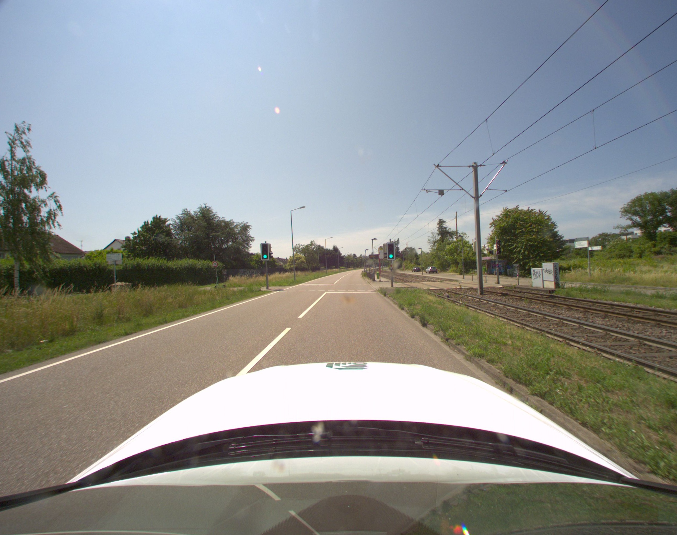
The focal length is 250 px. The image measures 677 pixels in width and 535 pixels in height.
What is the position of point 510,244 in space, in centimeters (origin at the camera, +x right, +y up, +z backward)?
(1914, 241, -2894)

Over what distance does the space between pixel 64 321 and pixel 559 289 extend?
19.3m

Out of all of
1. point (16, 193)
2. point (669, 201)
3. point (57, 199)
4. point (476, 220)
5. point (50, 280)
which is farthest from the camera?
point (669, 201)

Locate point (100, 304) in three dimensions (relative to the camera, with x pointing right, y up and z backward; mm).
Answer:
(-7021, -1108, -7320)

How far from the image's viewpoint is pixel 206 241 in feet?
123

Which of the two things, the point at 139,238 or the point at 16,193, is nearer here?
the point at 16,193

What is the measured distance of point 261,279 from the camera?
2974 centimetres

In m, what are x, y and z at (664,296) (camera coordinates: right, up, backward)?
(12.01, -1.12, -9.47)

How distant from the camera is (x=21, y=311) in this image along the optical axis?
578cm

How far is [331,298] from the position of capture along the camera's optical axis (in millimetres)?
12823

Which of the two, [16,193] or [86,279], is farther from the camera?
[86,279]

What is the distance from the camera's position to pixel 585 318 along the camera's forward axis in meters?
7.51

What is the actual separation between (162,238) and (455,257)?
47149mm

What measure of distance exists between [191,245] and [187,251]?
109cm

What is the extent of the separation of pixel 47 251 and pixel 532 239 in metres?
40.9

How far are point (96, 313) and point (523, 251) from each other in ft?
108

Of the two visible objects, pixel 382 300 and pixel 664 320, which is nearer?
pixel 664 320

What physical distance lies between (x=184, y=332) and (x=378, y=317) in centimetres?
522

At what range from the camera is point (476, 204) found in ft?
46.4

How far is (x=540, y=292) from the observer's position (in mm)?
13641

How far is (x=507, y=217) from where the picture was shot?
30265mm

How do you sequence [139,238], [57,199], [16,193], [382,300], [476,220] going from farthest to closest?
[139,238] > [57,199] > [16,193] > [476,220] > [382,300]

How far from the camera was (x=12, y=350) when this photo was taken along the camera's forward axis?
5.13m
